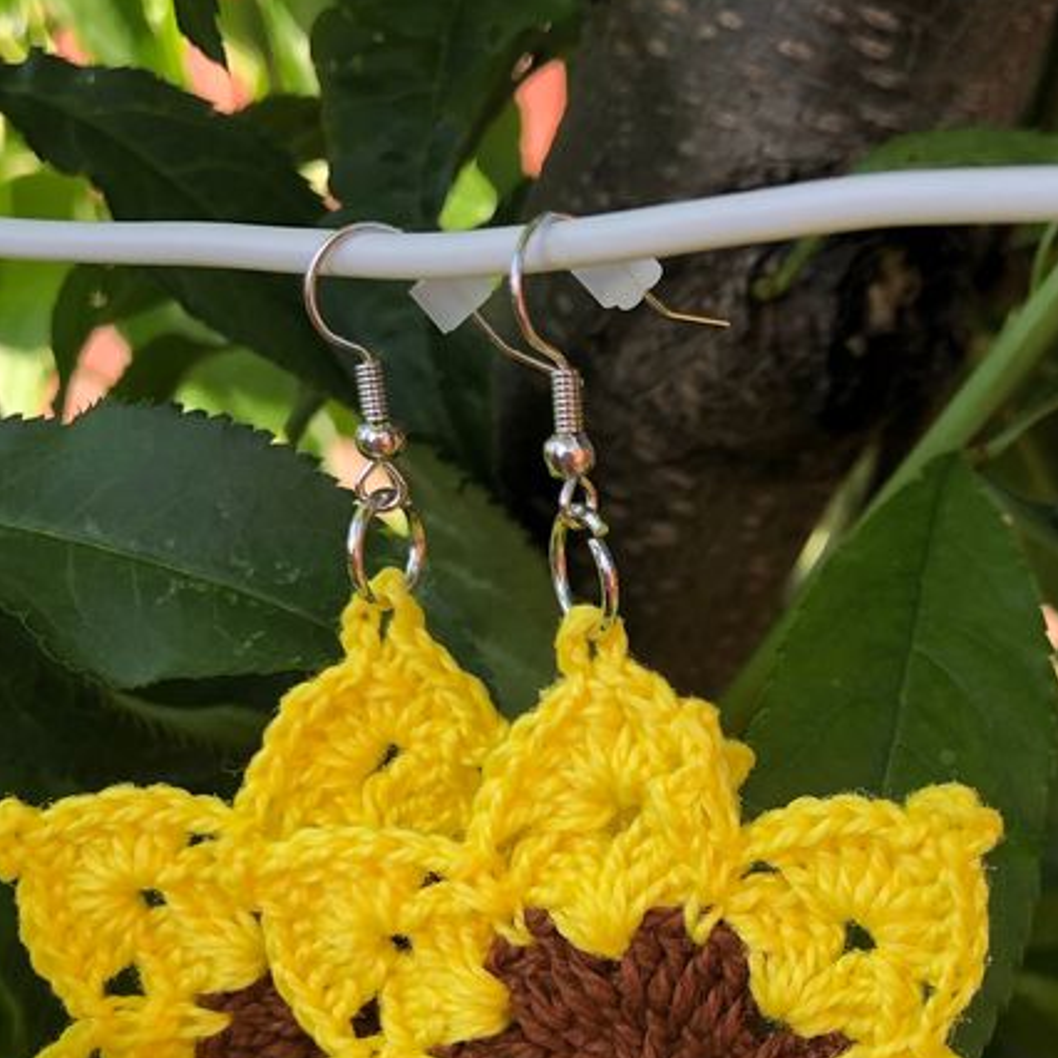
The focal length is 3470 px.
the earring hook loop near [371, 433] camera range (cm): 26
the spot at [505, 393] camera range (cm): 33
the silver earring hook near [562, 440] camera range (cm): 26
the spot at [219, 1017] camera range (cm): 28
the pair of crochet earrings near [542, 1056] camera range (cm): 27
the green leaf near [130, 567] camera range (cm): 27
